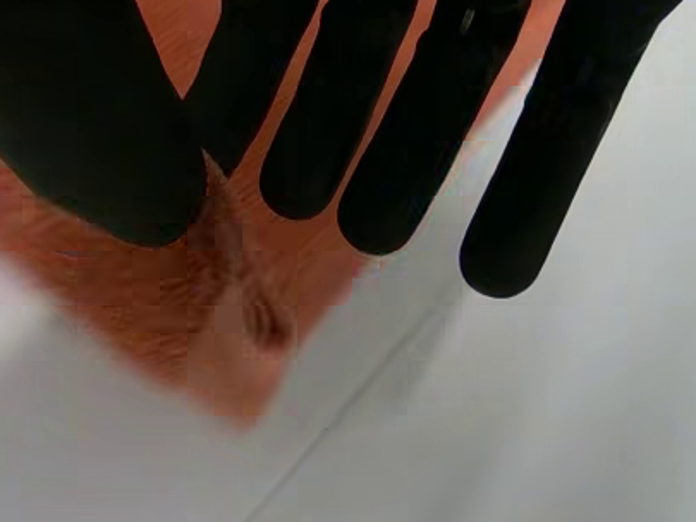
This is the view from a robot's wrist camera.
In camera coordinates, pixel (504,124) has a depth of 9.2 inches.
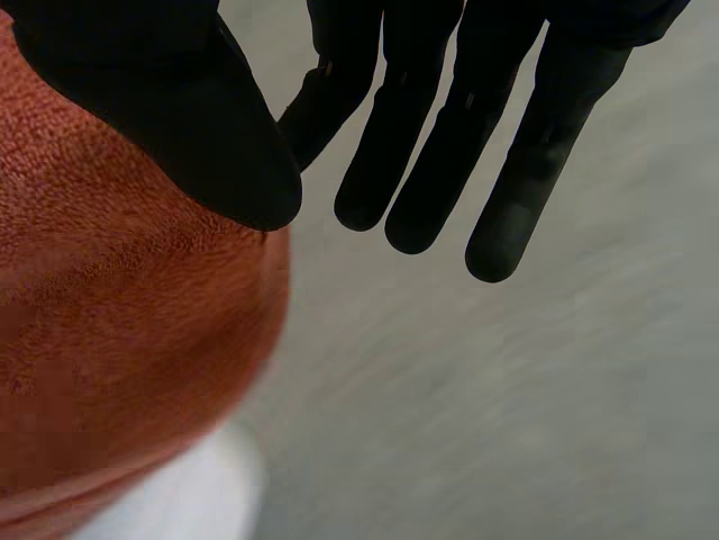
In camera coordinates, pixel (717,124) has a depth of 20.2 inches.
